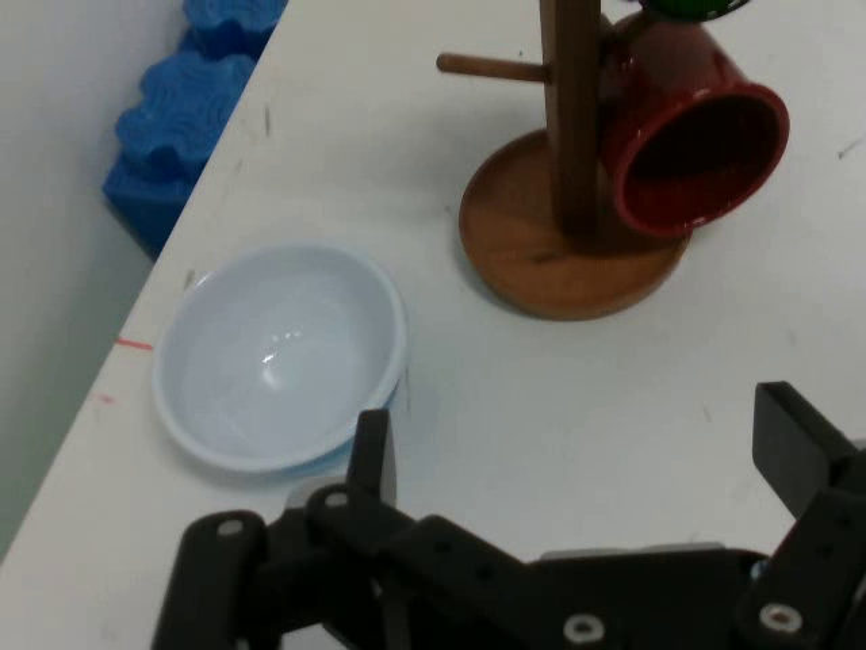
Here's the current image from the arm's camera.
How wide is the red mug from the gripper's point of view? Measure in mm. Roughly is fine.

I'd say 99 mm.

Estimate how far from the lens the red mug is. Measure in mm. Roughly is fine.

It's 478 mm away.

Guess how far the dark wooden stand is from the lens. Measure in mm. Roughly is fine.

It's 510 mm away.

